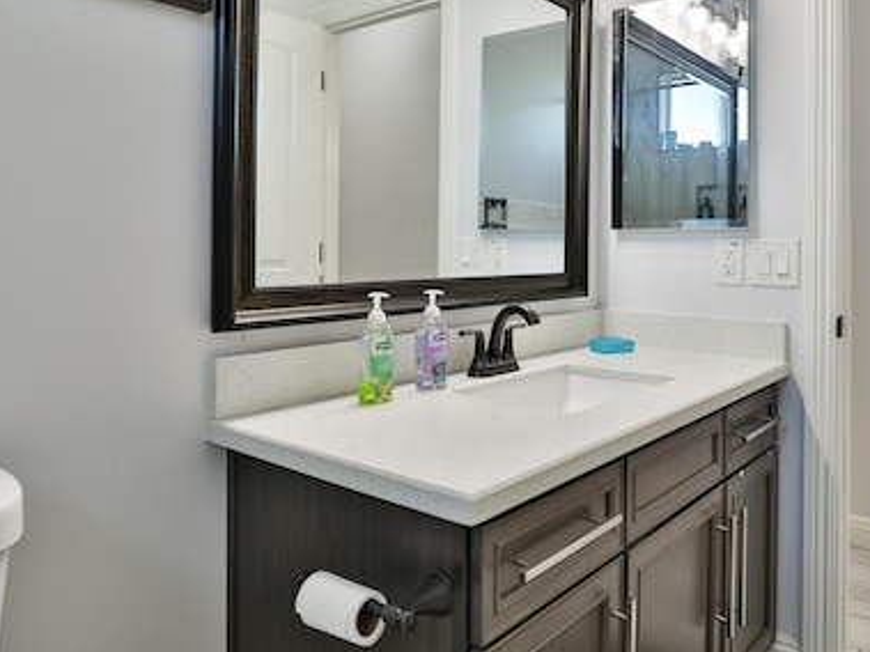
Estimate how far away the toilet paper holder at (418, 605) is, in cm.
95.2
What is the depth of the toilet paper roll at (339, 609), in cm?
96.0
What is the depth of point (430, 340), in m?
1.505
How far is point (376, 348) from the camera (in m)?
1.372
